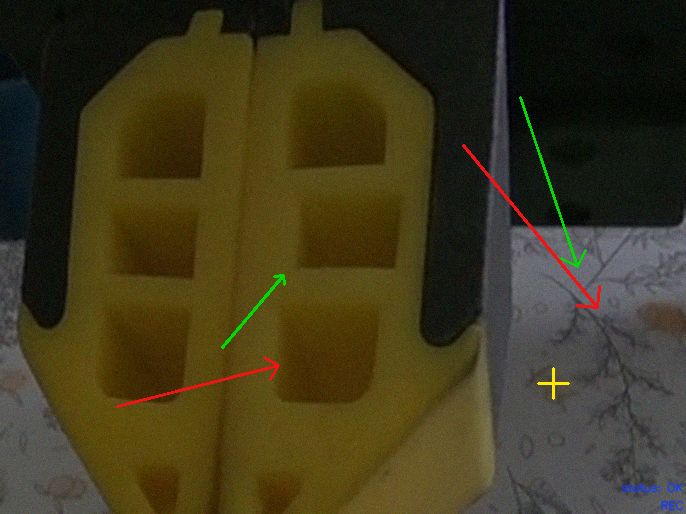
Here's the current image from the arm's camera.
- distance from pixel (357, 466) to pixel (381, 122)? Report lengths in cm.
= 4
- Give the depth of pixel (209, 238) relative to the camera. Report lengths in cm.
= 10
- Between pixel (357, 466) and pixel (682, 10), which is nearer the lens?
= pixel (357, 466)
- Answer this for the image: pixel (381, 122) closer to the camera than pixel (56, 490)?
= yes
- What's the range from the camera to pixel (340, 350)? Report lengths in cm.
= 10
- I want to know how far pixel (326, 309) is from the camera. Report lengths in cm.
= 10
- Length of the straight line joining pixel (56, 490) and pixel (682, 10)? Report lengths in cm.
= 26
